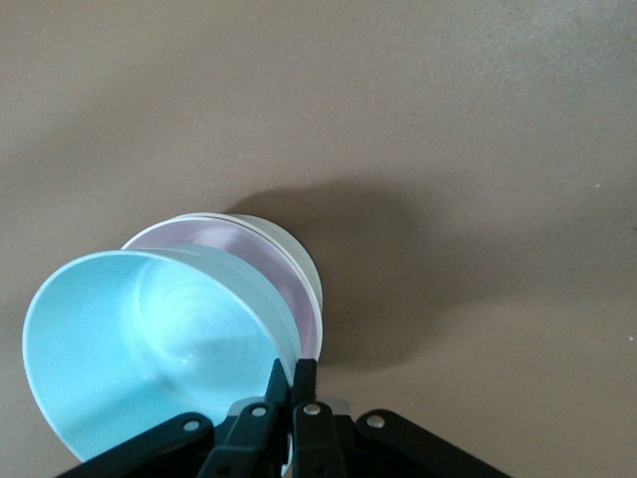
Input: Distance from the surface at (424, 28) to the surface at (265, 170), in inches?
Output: Approximately 4.5 in.
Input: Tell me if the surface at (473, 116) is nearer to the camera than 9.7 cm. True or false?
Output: False.
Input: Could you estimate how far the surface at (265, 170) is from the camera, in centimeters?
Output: About 23.5 cm from the camera.
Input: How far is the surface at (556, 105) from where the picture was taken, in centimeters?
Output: Close to 18.5 cm.
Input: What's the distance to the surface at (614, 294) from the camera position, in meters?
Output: Around 0.200 m.
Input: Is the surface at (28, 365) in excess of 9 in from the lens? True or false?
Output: False.
